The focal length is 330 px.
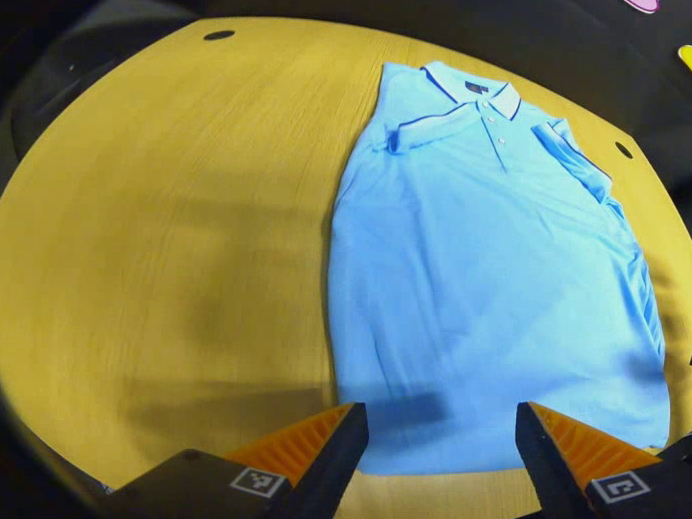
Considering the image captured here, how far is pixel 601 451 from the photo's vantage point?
0.07m

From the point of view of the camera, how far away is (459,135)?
324mm

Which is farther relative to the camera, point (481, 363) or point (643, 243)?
point (643, 243)

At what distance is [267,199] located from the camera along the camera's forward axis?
0.799 ft

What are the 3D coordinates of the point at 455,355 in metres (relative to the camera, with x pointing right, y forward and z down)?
(0.069, 0.195, 0.072)

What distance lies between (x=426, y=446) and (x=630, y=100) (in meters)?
0.85

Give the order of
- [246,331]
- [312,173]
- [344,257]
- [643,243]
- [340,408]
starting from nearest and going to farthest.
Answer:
[340,408]
[246,331]
[344,257]
[312,173]
[643,243]

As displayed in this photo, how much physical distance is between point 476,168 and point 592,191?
19.5cm

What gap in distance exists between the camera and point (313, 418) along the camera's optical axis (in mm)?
127

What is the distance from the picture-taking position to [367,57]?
399mm

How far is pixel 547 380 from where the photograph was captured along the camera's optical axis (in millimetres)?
190

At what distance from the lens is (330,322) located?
0.20 m

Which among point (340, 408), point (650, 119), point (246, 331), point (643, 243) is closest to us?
point (340, 408)

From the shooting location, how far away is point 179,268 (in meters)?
0.20

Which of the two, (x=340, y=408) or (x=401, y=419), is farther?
(x=401, y=419)

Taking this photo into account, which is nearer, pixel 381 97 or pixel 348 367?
pixel 348 367

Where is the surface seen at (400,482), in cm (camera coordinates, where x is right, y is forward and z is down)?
(1.8, 15.2, 15.4)

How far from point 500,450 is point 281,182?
0.28m

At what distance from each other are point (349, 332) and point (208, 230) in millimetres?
131

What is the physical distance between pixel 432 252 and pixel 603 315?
0.18 m

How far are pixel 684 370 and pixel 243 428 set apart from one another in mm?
495

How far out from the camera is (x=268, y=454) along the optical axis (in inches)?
3.73

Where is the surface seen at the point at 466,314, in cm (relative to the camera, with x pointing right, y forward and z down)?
(8.3, 21.2, 4.4)
